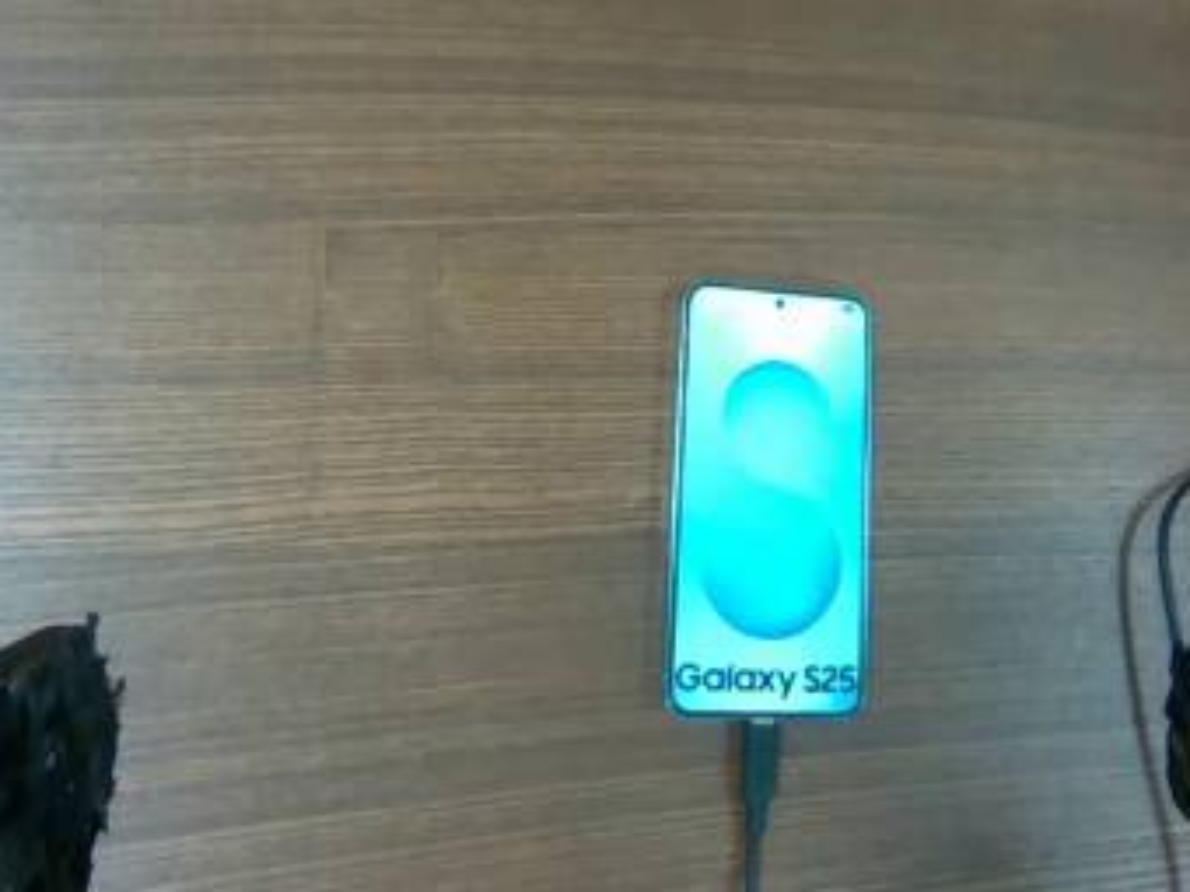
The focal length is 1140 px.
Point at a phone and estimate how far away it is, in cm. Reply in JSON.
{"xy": [775, 365], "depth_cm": 40.3}
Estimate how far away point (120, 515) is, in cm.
34.6
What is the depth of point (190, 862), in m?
0.334
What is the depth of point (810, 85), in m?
0.437
